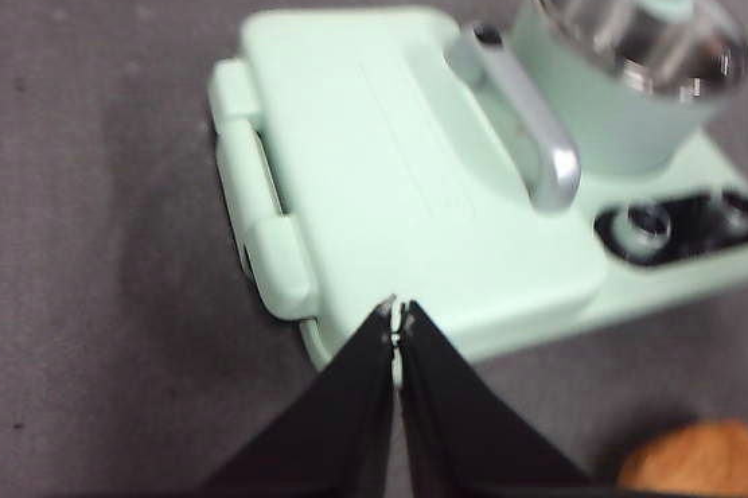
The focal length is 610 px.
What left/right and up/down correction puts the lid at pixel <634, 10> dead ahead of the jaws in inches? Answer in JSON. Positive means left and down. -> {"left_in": -6.2, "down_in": -1.2}
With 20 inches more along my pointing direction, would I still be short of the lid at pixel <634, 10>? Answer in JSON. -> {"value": false}
